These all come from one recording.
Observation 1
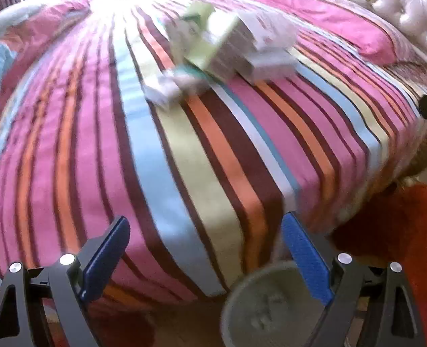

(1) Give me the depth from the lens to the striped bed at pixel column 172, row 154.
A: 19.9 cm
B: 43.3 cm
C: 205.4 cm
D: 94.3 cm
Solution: A
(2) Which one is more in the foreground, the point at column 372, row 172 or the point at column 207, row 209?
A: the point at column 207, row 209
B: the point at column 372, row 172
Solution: A
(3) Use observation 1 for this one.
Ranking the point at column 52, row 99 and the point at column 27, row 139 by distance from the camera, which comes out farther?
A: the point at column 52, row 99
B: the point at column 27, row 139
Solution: A
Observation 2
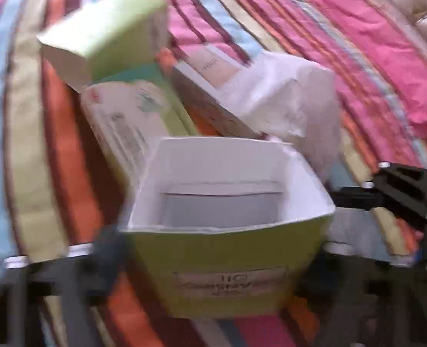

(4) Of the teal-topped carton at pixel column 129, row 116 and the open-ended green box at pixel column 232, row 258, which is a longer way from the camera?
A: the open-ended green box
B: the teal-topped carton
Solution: B
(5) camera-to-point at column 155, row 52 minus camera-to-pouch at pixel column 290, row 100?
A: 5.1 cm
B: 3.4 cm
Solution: A
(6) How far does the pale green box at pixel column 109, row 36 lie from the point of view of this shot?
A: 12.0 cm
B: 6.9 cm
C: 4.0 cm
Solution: A
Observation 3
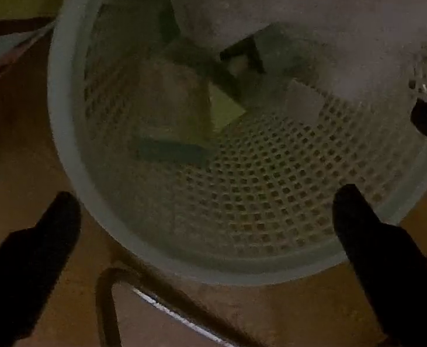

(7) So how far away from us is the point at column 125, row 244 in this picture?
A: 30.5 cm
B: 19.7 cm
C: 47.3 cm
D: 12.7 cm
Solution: B
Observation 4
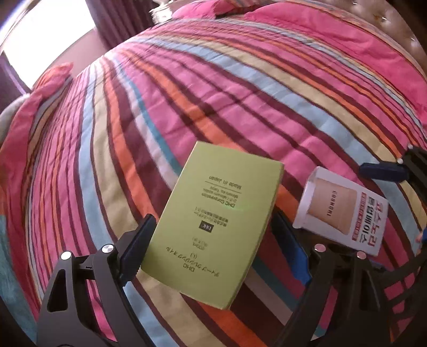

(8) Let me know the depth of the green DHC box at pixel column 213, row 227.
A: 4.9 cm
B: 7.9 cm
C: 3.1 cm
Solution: B
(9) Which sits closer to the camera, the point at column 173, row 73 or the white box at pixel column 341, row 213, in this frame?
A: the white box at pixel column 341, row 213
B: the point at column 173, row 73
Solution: A
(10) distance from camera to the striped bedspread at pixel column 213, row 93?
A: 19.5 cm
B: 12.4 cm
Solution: A
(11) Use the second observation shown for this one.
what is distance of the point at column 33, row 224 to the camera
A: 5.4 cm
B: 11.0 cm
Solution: B
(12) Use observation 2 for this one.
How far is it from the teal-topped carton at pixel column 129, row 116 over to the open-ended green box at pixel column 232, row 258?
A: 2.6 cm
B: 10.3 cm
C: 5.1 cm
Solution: B
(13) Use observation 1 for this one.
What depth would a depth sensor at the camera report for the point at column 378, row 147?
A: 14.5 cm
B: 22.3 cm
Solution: B
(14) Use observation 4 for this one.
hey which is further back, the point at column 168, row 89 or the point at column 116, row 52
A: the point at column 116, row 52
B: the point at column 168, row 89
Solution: A
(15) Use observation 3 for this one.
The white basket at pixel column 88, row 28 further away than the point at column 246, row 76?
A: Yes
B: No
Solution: B
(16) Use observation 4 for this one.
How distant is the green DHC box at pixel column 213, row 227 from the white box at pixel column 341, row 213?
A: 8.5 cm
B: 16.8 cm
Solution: A
